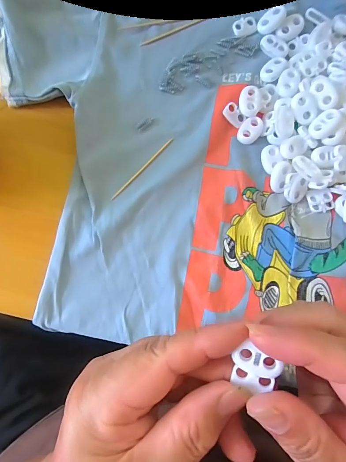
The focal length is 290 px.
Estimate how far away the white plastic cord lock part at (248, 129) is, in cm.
21.5
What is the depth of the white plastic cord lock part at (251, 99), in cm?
21.4
